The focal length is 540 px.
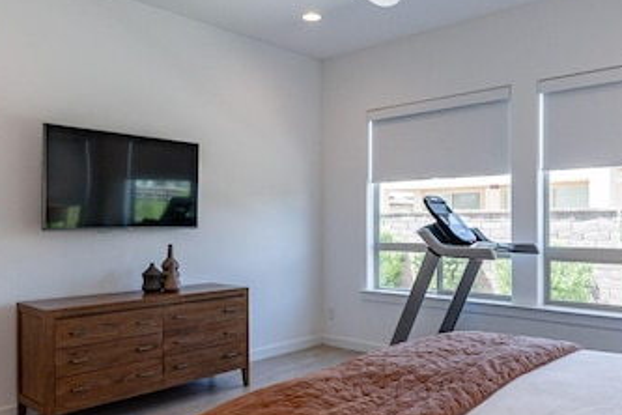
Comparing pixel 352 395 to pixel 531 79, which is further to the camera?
pixel 531 79

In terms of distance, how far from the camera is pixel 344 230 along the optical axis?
5224 mm

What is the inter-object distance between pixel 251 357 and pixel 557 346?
114 inches

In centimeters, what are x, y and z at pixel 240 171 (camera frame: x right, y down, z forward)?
(-60, -31, 472)

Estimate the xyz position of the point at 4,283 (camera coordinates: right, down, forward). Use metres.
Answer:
(-1.87, 0.46, 3.42)

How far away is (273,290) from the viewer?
4938mm

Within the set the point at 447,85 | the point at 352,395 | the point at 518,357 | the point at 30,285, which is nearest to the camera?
the point at 352,395

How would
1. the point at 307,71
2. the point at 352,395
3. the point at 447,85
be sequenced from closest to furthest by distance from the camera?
the point at 352,395 < the point at 447,85 < the point at 307,71

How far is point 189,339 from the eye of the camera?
373 centimetres

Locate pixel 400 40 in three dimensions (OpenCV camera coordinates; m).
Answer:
(0.80, -1.48, 4.79)

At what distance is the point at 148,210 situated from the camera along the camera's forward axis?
3969mm

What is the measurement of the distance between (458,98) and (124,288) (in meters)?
2.97

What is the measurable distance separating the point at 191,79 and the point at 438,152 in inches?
83.5

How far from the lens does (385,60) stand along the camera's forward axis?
193 inches

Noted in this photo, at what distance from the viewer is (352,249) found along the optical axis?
514cm

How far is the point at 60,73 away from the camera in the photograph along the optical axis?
368cm

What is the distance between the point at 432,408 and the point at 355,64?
405 centimetres

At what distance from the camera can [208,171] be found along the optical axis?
14.7ft

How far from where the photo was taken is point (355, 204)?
5.15m

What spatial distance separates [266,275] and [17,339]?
2.03 metres

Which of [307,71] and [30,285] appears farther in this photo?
[307,71]

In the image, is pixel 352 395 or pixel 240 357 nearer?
pixel 352 395

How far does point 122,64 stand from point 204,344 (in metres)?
2.09
